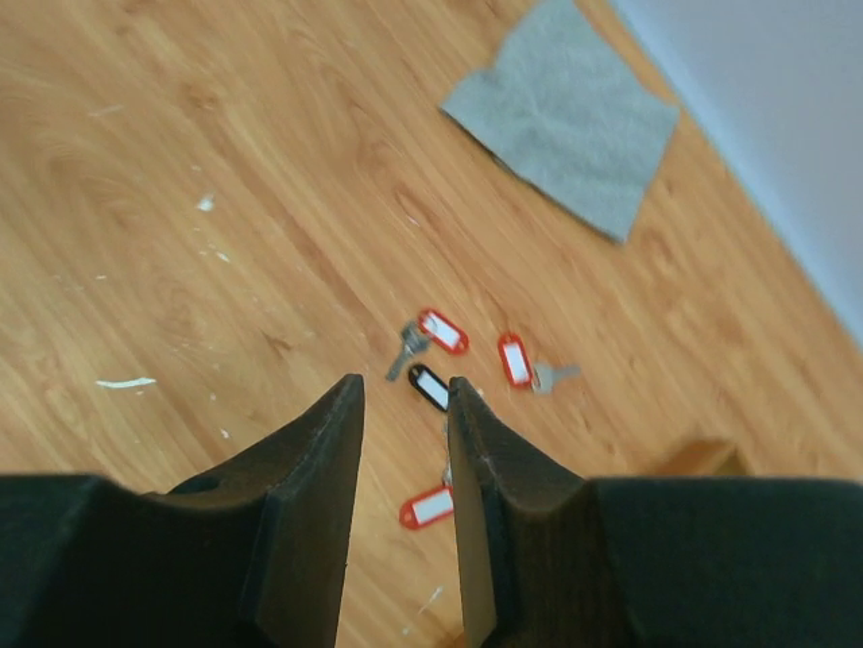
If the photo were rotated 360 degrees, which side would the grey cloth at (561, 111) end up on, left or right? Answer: right
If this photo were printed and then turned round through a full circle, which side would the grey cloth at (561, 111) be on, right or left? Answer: right
